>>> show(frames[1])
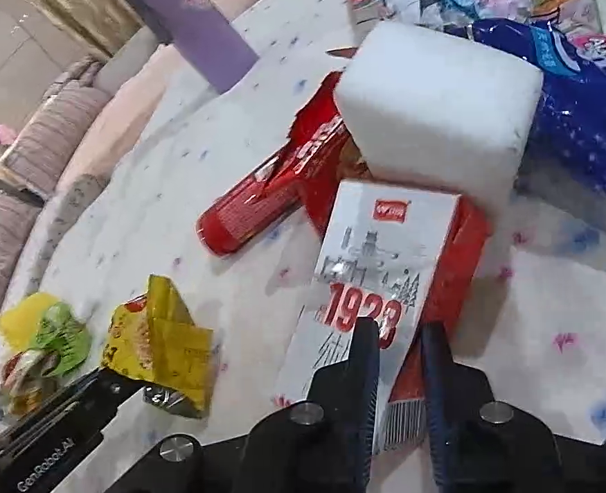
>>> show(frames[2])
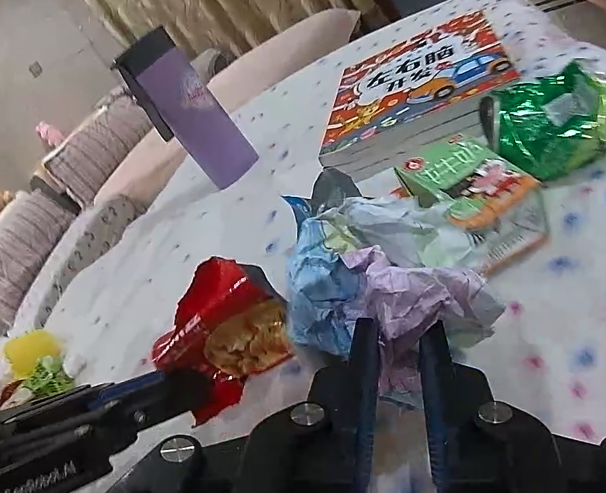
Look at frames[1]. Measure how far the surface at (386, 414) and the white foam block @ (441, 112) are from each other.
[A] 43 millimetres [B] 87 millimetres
[B]
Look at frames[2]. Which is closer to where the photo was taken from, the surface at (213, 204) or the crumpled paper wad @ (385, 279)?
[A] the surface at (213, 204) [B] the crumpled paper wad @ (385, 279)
[B]
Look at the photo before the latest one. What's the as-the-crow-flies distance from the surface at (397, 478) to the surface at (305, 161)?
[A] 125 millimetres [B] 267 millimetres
[A]
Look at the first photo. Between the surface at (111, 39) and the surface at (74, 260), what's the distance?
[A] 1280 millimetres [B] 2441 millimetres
[B]
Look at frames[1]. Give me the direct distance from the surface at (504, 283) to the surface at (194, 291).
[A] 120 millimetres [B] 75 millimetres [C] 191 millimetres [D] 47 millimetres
[C]
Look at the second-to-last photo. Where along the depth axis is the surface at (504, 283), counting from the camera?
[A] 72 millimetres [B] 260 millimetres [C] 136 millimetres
[C]
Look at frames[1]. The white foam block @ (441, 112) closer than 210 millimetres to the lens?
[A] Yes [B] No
[A]
